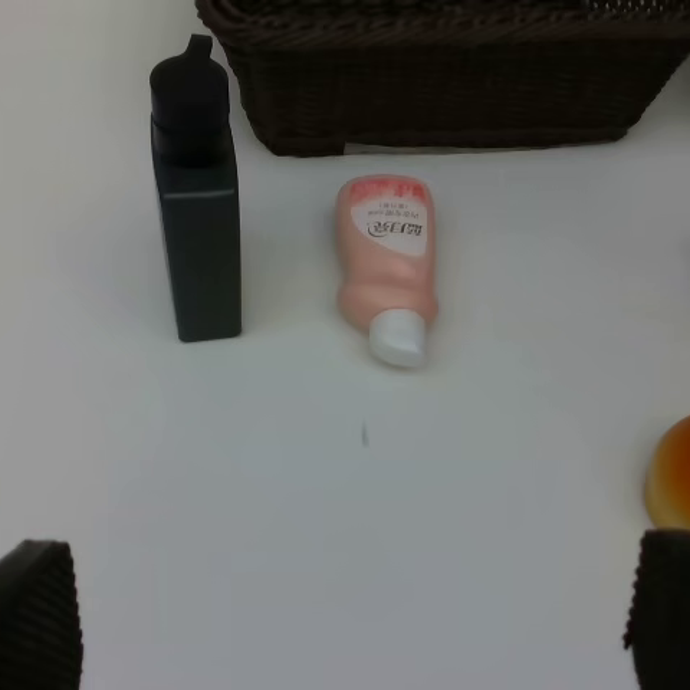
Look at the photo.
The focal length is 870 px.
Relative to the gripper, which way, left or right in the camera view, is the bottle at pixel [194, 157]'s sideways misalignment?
left
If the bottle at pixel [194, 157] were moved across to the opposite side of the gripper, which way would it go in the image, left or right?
right
